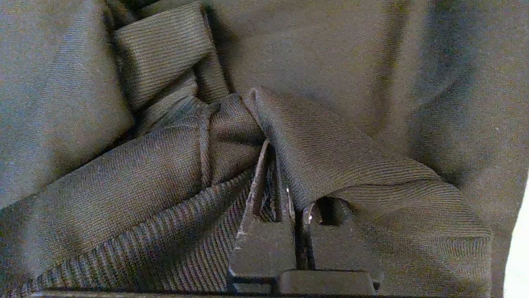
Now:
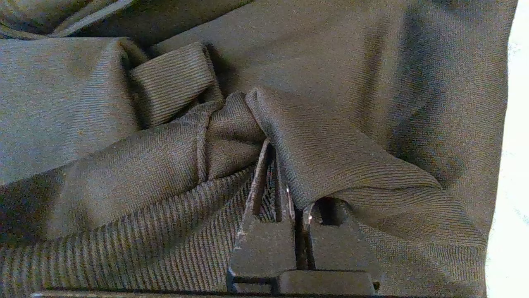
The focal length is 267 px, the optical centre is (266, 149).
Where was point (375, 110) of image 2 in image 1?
[392, 91]
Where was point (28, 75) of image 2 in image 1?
out of view
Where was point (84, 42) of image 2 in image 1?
out of view
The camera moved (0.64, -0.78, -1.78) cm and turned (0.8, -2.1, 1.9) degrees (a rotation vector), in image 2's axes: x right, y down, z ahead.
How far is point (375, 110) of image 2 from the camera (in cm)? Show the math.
Same point in image 1: (392, 91)
Lens distortion: small
Without the rotation = (392, 91) rotated by (-0.8, 2.1, -1.9) degrees = (402, 90)
Parallax in x = 402 - 375 = 27 px
Pixels from centre = 402 - 266 = 136 px
Depth = (focal length · move right - pixels from centre · move ahead) / parallax = (267 · 0.64 - 136 · (-1.78)) / 27 = (170.88 - (-242.08)) / 27 = 412.96 / 27 = 15.3 cm
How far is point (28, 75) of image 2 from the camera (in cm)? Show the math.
Same point in image 1: out of view, so can't triangulate
Depth ≈ 15.8 cm
